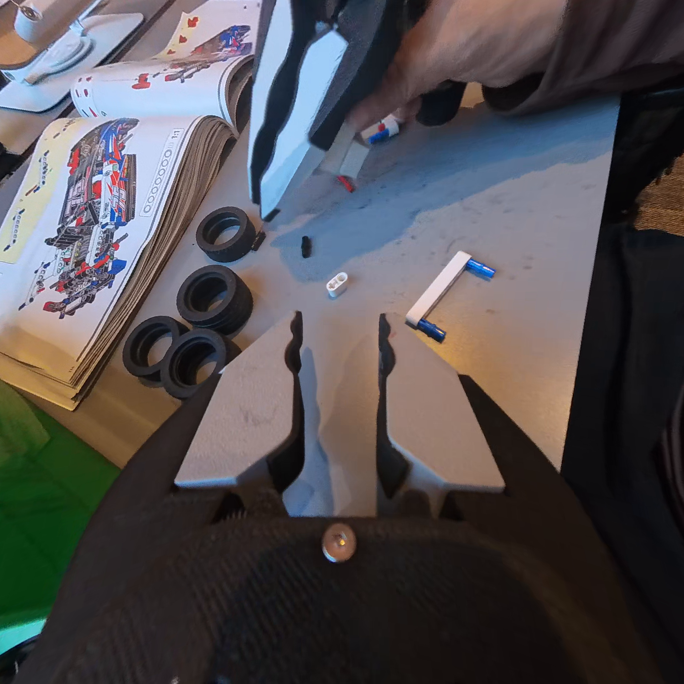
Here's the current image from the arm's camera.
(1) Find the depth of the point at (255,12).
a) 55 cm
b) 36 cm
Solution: b
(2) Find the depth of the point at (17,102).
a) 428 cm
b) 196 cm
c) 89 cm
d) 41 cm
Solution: d
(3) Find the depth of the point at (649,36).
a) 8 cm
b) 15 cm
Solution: b
